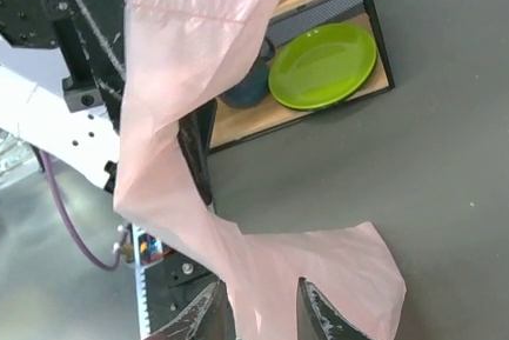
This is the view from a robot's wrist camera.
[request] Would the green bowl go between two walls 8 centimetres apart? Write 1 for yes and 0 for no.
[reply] 0
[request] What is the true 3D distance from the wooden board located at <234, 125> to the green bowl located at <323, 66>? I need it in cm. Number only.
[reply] 15.0
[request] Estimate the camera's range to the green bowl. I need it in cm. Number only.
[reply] 63.2
